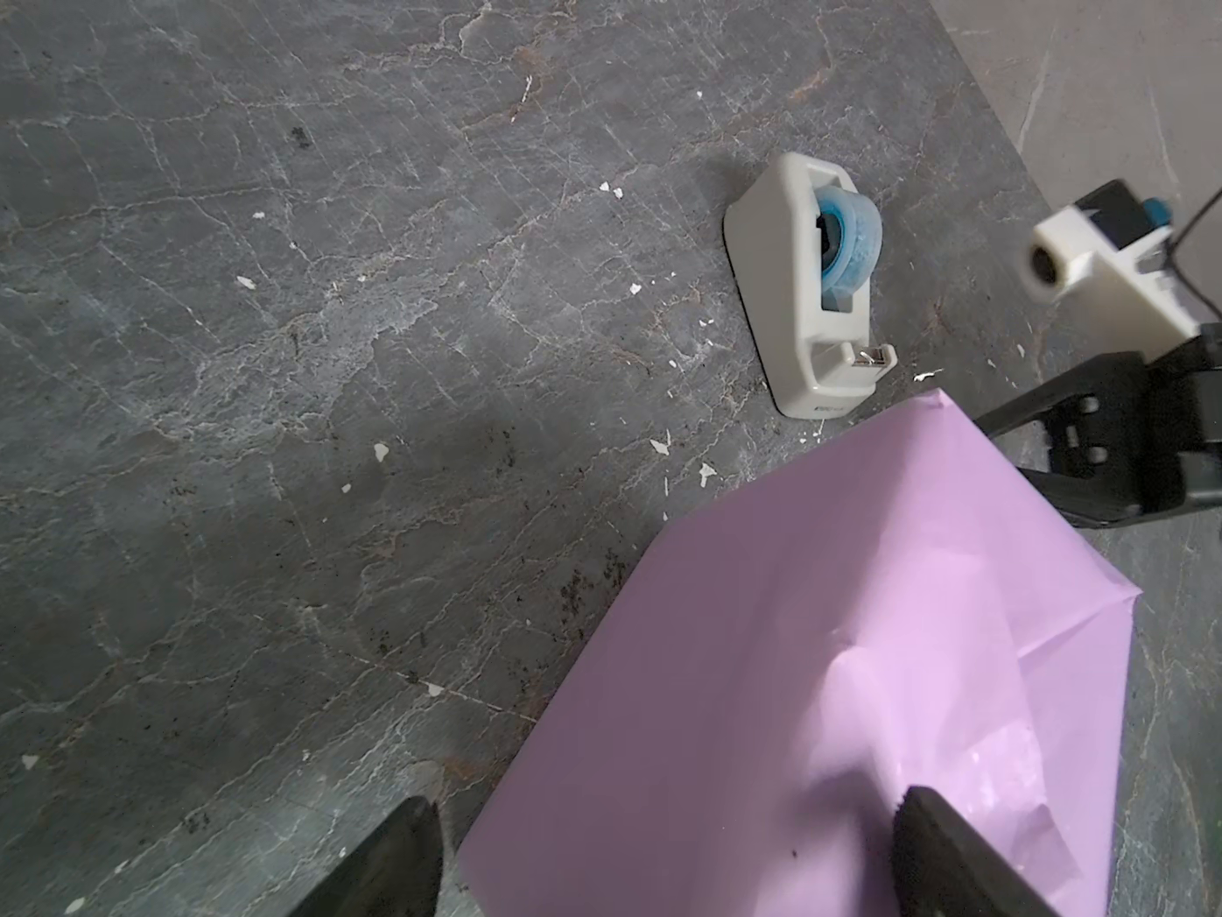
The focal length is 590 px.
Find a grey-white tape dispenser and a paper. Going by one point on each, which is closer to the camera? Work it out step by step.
Grey-white tape dispenser: at (811, 292), depth ≈ 28.3 cm
Paper: at (792, 728), depth ≈ 9.1 cm
Compare the depths: 9.1 < 28.3
Closer: paper
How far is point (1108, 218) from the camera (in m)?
0.270
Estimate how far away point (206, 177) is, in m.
0.203
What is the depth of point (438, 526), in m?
0.205
